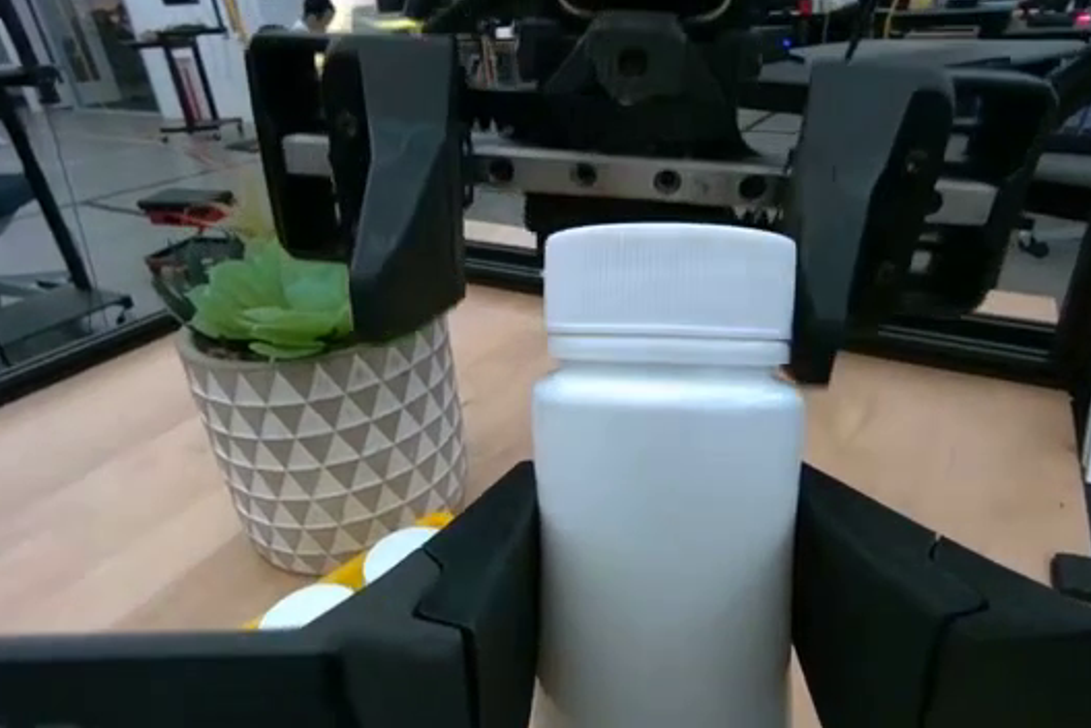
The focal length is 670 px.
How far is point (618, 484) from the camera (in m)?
0.08
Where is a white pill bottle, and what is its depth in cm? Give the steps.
Position in the image: (668, 460)
Edge pixels: (536, 475), (798, 475)
Apparent size = 798 - 536 = 262 px
Physical size ≈ 3.4 cm
Depth = focal length × physical size / apparent size = 670 × 3.4 / 262 = 8.7 cm
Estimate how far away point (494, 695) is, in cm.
7.0
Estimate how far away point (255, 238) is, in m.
0.33
